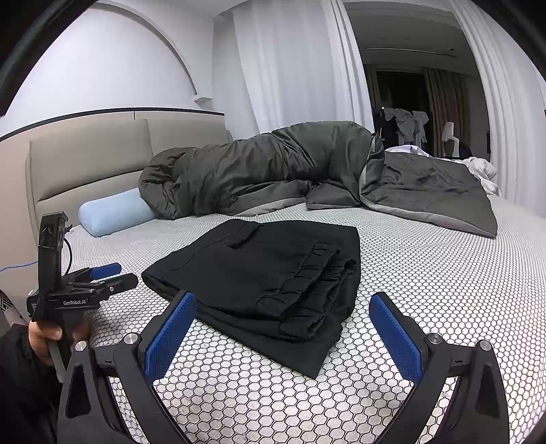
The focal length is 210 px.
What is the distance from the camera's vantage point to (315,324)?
186mm

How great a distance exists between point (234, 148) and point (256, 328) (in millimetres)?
772

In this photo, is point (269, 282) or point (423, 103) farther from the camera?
point (423, 103)

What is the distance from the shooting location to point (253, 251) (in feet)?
1.089

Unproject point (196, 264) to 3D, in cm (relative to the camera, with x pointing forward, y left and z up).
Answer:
(31.6, 13.4, -4.8)

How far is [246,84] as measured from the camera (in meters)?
1.620

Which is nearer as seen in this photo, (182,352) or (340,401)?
(340,401)

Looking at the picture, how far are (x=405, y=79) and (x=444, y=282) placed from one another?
4.181 metres

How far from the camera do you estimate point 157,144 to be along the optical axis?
1.128 m

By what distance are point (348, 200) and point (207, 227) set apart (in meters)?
0.468

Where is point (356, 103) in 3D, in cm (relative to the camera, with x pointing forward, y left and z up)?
(141.0, -63.4, 108.5)

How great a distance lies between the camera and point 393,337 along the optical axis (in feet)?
0.248

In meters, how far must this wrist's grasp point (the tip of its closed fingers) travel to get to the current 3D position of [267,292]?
0.108

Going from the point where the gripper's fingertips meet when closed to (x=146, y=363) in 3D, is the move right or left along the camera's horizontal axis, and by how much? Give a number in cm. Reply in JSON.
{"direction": "left", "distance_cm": 4.9}

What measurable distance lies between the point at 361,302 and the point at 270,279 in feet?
0.375

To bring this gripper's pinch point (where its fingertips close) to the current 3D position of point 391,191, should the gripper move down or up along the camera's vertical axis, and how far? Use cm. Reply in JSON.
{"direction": "up", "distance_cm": 17.5}

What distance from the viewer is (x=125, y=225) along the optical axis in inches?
28.98

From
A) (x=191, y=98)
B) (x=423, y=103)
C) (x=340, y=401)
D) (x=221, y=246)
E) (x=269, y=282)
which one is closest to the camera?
(x=340, y=401)

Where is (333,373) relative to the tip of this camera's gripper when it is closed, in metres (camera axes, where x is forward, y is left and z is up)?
(0.013, -0.043, -0.079)

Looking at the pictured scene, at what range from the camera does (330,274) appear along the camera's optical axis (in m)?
0.251

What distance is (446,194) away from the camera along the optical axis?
1.672ft

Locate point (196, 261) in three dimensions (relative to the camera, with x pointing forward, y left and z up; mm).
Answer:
(328, 139, -45)

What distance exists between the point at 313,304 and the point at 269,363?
0.253 ft

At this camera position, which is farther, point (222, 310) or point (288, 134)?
point (288, 134)

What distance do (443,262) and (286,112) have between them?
1.825 meters

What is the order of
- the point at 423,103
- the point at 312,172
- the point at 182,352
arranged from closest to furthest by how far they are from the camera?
the point at 182,352 → the point at 312,172 → the point at 423,103

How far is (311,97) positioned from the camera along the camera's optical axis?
5.064 feet
